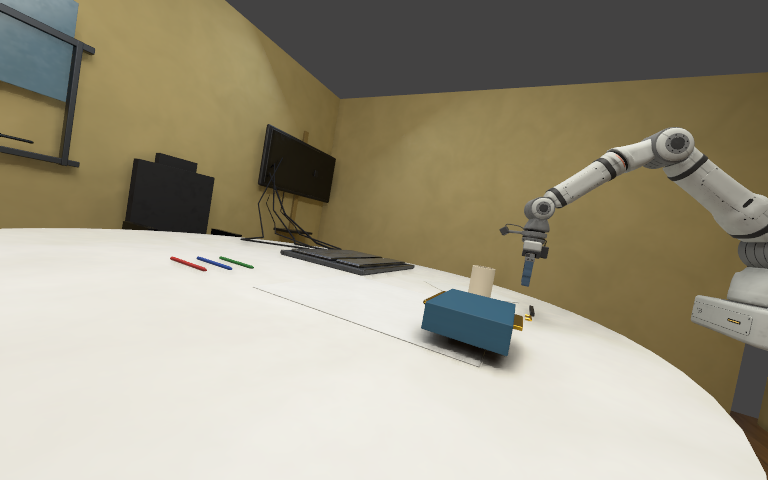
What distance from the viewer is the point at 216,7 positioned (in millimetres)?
2292

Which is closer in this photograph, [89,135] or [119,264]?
[119,264]

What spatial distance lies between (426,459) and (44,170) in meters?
2.505

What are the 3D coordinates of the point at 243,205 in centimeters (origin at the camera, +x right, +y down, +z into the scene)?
(-139.7, -34.3, 280.8)

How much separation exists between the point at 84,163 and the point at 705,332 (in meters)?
4.557

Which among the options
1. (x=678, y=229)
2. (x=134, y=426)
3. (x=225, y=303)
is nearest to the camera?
(x=134, y=426)

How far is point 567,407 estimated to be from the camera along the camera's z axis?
16.05 inches

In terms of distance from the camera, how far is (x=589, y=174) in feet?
2.693

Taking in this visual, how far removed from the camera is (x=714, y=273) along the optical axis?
218.4 centimetres

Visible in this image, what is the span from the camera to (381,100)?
354.6cm

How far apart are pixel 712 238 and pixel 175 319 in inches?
133.16

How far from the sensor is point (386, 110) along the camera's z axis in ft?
11.510

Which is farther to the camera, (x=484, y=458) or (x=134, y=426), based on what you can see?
(x=484, y=458)

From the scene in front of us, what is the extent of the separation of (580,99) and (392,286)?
2793mm

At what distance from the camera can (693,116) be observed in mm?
2278

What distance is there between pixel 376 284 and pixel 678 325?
272.1 centimetres

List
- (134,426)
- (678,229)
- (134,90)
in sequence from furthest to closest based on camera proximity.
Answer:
(678,229) > (134,90) > (134,426)

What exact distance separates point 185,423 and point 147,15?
277.3cm

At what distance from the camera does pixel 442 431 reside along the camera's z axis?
0.310m

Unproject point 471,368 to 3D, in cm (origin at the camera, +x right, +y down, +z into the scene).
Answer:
(14.9, 21.9, 48.2)

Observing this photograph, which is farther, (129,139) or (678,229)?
(678,229)

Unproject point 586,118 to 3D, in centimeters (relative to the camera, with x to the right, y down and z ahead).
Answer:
(185.9, -111.6, 259.3)

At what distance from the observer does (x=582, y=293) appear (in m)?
2.546
